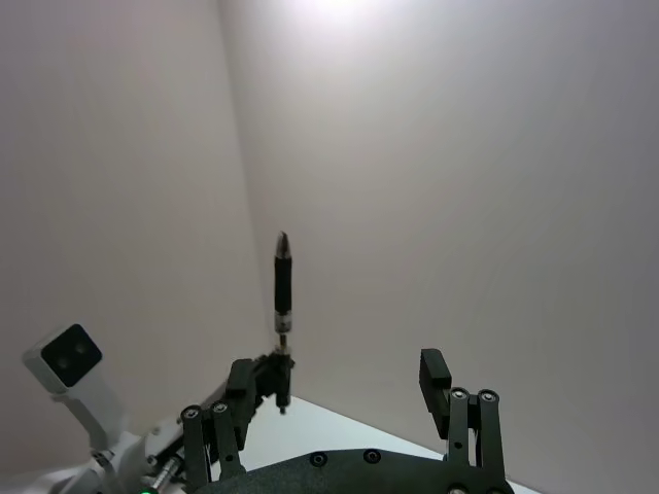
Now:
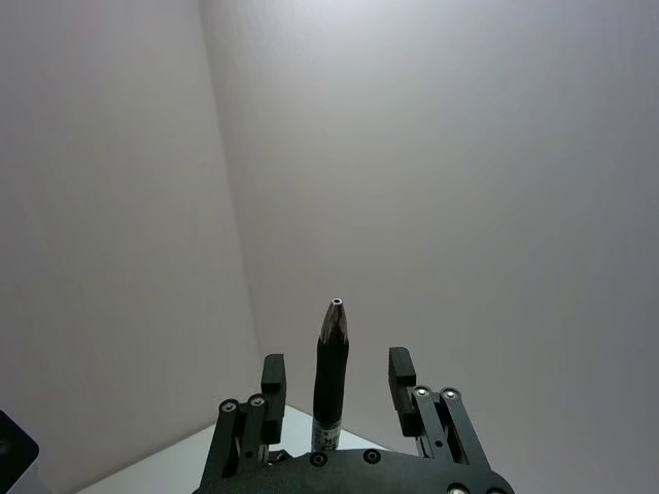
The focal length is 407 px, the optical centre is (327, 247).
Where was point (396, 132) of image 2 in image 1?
[380, 148]
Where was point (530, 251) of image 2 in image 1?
[484, 244]
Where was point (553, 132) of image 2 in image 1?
[497, 146]
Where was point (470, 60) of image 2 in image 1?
[434, 89]
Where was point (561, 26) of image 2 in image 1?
[499, 64]
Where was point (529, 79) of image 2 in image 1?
[478, 105]
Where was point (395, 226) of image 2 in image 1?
[380, 227]
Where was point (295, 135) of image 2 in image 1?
[299, 151]
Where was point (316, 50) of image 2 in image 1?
[316, 81]
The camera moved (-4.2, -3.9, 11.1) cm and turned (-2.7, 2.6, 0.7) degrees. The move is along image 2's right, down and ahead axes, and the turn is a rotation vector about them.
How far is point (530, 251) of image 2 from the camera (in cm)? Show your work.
In image 1: (484, 244)
Lens distortion: small
Without the rotation = (484, 244) rotated by (2.7, -2.6, -0.7) degrees = (463, 223)
Disparity in x = 463 - 530 = -67 px
Pixels from centre = 463 - 327 = 136 px
Depth = (focal length * move right - pixels from centre * move ahead) / disparity = (407 * (-4.2) - 136 * 11.1) / (-67) = (-1709.4 - 1509.6) / (-67) = -3219 / (-67) = 48.0 cm
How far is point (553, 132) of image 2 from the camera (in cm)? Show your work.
In image 1: (497, 146)
Lens distortion: small
Without the rotation = (497, 146) rotated by (2.7, -2.6, -0.7) degrees = (476, 125)
Disparity in x = 476 - 553 = -77 px
Pixels from centre = 476 - 327 = 149 px
Depth = (focal length * move right - pixels from centre * move ahead) / disparity = (407 * (-4.2) - 149 * 11.1) / (-77) = (-1709.4 - 1653.9) / (-77) = -3363.3 / (-77) = 43.7 cm
